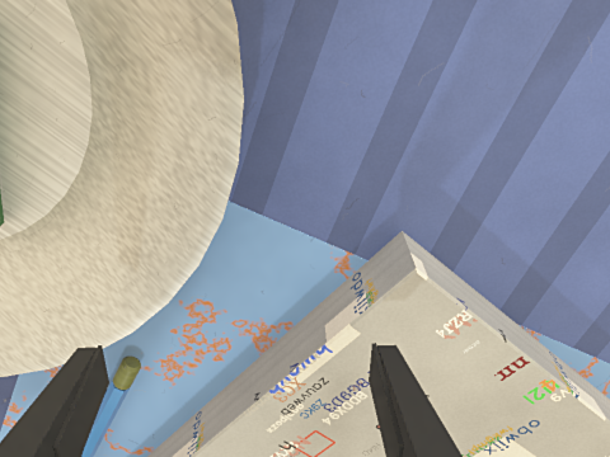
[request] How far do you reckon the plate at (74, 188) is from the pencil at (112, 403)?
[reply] approx. 86 millimeters
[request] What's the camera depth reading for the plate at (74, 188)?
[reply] approx. 148 millimeters
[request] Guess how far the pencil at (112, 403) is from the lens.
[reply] approx. 189 millimeters
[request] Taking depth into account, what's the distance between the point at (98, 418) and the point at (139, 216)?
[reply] approx. 95 millimeters
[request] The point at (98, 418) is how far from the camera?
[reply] approx. 194 millimeters
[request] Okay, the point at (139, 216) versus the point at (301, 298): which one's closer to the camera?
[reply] the point at (139, 216)
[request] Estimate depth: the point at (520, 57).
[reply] approx. 141 millimeters
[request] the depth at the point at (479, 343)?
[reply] approx. 160 millimeters
